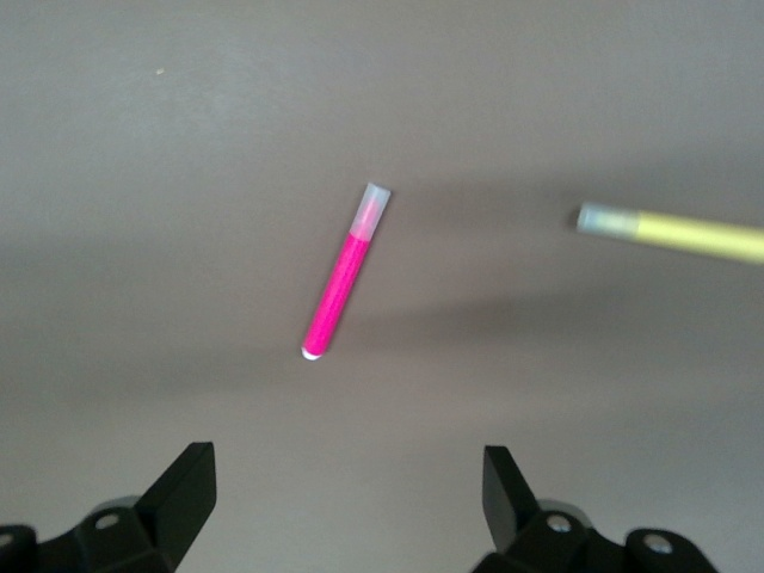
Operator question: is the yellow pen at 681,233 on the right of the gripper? Yep.
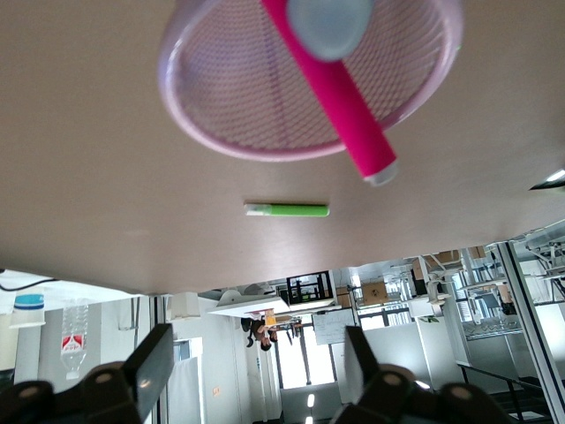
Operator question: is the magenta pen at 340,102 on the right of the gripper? Yep.
